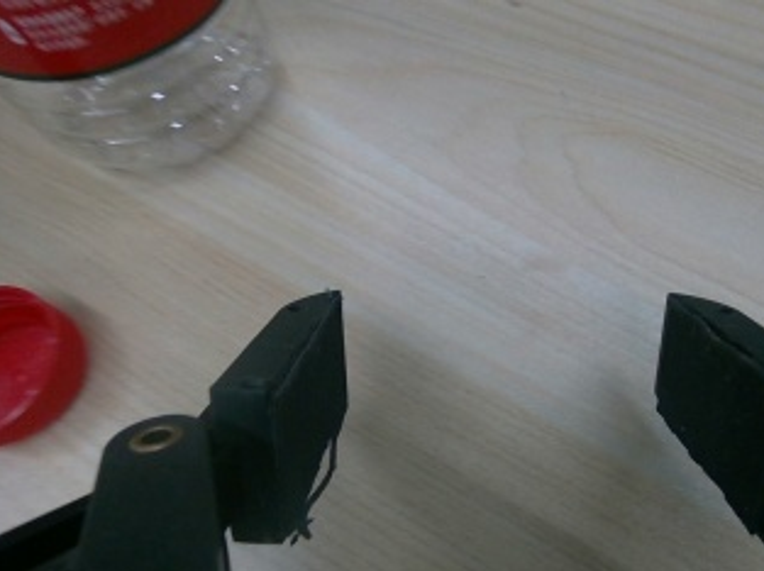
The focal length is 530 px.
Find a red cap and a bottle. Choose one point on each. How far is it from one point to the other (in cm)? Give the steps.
Red cap: at (13, 347), depth ≈ 11.7 cm
Bottle: at (135, 76), depth ≈ 10.8 cm
Difference across the image ≈ 6.5 cm
Depth difference = 11.7 - 10.8 = 0.9 cm
Straight-line distance = sqrt(difference across the image^2 + depth difference^2) = sqrt(6.5^2 + 0.9^2) = 6.6 cm
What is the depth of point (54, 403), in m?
0.110
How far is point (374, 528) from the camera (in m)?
0.103
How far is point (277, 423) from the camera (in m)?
0.064
